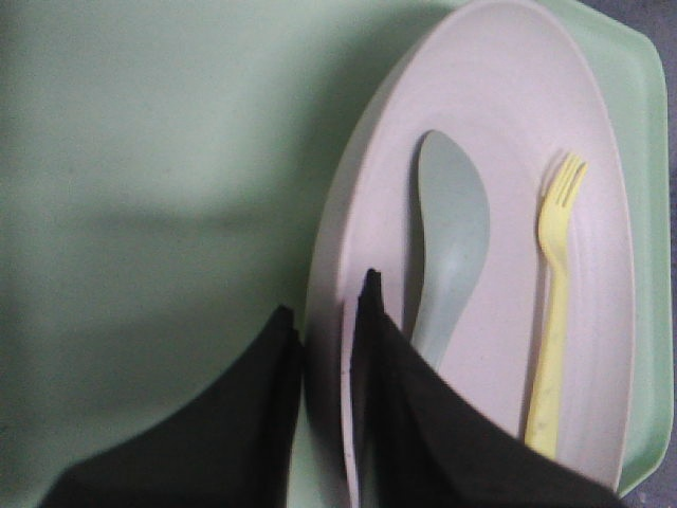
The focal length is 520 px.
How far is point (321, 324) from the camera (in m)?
0.125
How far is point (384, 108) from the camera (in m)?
0.145
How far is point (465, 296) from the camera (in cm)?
19.2
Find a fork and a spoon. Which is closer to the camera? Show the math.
Fork: pixel (542, 429), depth ~ 23.9 cm
Spoon: pixel (455, 203), depth ~ 19.4 cm
Comparison: 19.4 < 23.9
Answer: spoon
